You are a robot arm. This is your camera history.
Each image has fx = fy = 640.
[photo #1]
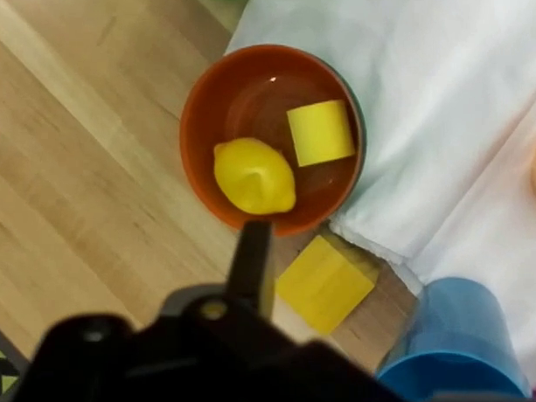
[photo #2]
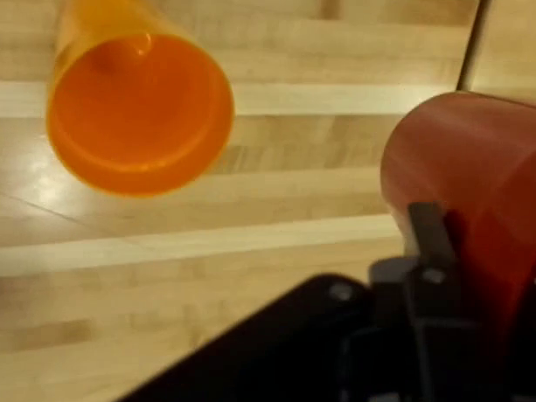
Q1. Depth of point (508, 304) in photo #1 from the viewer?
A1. 17.0 inches

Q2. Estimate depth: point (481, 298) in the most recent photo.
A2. 5.1 inches

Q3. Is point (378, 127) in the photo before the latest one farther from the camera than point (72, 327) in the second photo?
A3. no

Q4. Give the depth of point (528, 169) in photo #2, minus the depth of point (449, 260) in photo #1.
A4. -12.2 inches

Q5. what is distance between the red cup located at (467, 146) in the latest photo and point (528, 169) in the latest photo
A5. 1.5 inches

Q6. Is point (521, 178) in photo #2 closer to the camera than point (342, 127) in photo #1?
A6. yes

